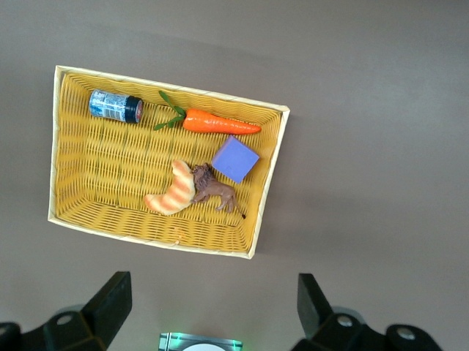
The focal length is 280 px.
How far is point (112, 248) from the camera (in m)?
0.597
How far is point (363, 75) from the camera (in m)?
0.535
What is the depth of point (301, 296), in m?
0.139
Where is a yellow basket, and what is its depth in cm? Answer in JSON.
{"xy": [110, 162], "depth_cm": 55.4}
